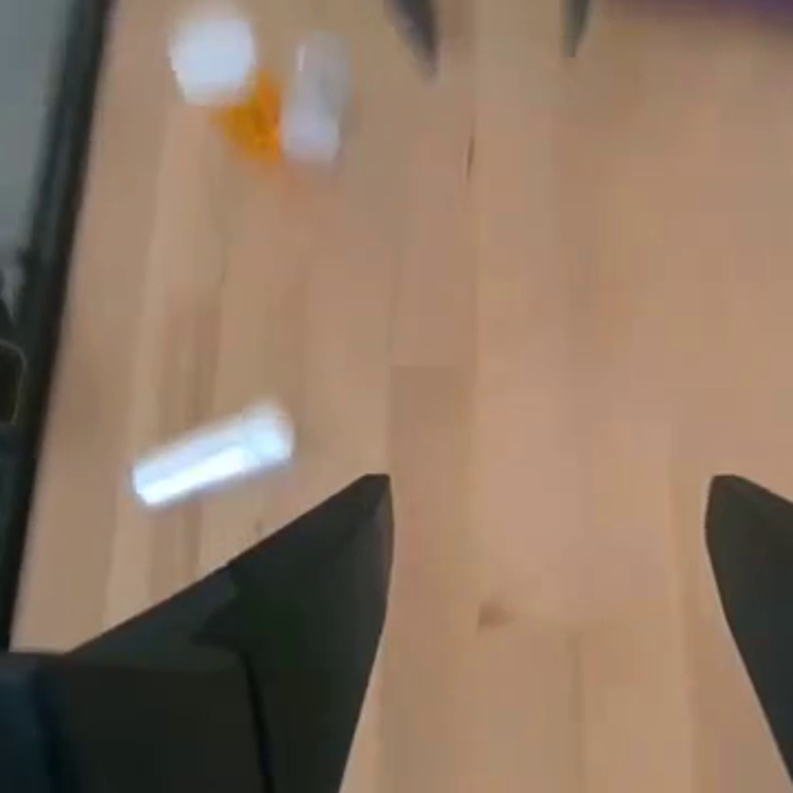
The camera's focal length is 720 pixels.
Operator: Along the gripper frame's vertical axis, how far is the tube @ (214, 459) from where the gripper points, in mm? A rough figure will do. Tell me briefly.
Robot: You'd move 91 millimetres down.
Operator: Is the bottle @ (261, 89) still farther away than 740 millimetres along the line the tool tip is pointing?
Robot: no
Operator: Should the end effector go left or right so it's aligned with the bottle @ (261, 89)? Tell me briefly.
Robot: Hmm, left.
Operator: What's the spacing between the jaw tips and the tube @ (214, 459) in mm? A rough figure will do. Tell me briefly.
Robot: Approximately 267 millimetres.
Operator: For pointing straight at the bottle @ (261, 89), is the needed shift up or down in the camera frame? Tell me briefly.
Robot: Up, in its own frame.
